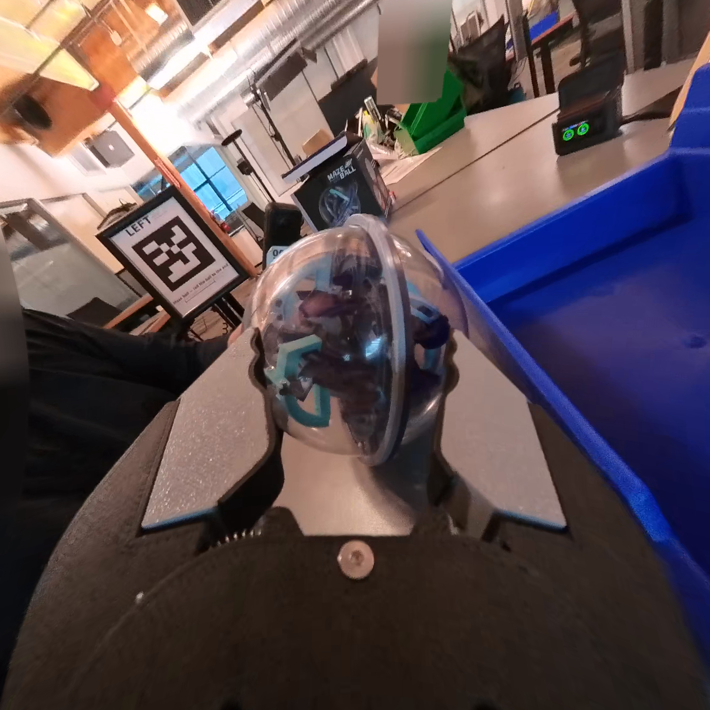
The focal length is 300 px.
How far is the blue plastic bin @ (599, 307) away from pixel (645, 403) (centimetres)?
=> 9.3 cm
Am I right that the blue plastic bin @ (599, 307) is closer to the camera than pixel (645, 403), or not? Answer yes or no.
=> no
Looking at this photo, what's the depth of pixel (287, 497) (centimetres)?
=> 25.3 cm
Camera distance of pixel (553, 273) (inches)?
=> 11.1 in
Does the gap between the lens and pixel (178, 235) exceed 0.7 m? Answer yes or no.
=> yes
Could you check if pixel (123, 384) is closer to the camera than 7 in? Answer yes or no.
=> no
